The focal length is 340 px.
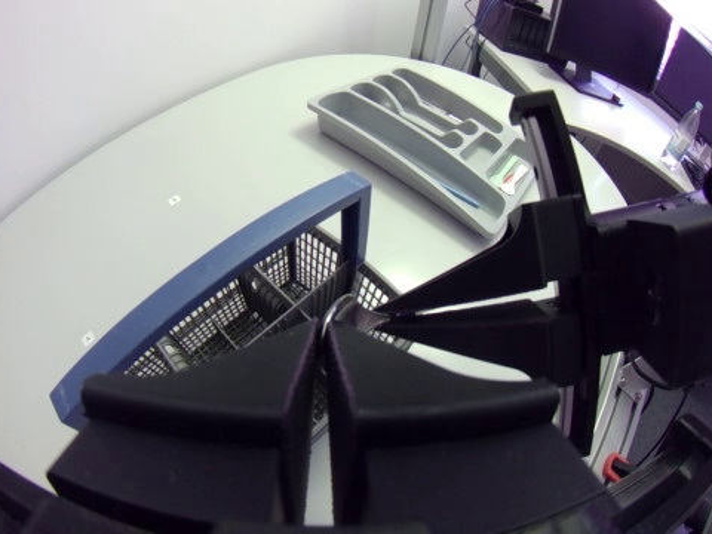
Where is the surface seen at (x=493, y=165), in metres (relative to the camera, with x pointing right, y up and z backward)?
(0.225, 0.159, -0.495)

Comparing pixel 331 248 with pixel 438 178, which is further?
pixel 438 178

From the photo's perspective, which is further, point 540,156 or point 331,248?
point 331,248

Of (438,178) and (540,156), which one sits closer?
(540,156)

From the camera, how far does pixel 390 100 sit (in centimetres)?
56.1

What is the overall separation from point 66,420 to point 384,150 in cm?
46.4

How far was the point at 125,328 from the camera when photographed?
0.115m

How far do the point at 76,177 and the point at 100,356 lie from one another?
0.547 meters

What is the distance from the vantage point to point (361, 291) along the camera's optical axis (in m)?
0.293

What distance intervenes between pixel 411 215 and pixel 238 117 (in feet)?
1.222

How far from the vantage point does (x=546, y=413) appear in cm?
4.3

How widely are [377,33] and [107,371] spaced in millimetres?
1181

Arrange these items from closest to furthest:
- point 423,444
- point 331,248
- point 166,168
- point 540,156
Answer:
point 423,444 < point 540,156 < point 331,248 < point 166,168

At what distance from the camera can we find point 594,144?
1.358 meters

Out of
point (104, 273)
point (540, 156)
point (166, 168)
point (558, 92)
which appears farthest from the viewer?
point (558, 92)

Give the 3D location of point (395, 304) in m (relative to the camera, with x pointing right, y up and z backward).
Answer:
(0.016, -0.016, -0.139)

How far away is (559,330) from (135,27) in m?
0.707

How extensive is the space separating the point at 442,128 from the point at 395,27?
27.37 inches

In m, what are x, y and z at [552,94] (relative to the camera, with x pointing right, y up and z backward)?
(0.084, 0.069, -0.109)

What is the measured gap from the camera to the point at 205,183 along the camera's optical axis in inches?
17.90

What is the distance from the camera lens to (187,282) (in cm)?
12.9

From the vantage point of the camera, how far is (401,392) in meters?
0.049

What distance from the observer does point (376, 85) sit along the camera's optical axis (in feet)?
1.835
